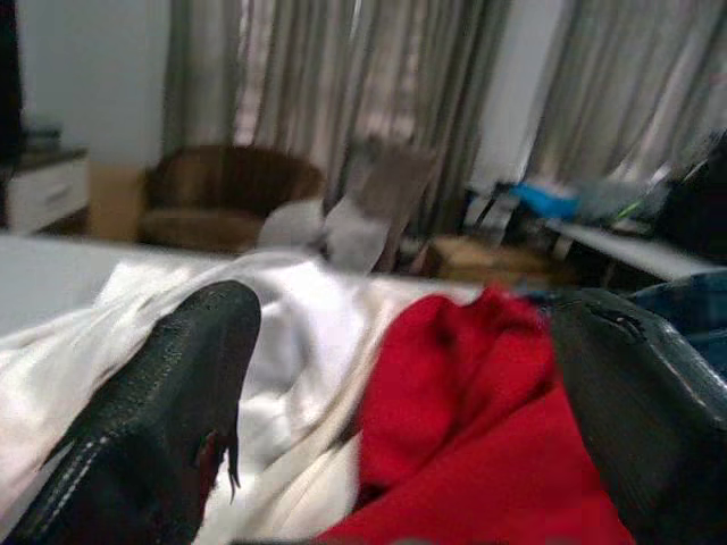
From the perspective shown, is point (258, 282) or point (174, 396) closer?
point (174, 396)

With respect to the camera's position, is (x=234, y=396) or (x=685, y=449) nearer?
(x=685, y=449)

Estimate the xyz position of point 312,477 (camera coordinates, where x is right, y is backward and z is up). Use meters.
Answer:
(-0.025, -0.222, -0.097)

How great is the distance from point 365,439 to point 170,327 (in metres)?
0.177

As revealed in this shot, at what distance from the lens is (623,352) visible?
0.251ft

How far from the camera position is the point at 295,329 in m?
0.272

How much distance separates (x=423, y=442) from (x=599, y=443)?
16.1 cm

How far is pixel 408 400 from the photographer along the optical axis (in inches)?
9.97

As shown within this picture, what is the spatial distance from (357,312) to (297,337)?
0.174 feet

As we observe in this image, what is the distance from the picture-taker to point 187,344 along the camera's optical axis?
72mm

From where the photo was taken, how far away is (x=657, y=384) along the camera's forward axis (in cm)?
6.9

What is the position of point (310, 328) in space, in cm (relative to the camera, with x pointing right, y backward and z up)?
(-3.2, -27.2, -3.2)

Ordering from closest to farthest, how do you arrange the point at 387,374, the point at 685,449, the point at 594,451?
1. the point at 685,449
2. the point at 594,451
3. the point at 387,374

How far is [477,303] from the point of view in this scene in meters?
0.309

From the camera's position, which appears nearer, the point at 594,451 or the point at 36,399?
the point at 594,451

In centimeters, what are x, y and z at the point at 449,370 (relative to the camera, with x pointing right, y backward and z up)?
(4.9, -27.4, -5.7)

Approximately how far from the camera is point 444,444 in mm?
233

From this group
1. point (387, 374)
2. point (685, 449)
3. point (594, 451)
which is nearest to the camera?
point (685, 449)

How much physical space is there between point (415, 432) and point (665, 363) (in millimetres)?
181

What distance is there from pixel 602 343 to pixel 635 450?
18 mm

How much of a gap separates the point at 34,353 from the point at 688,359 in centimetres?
37.0

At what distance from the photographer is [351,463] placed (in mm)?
227

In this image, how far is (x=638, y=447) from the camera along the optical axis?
72 mm
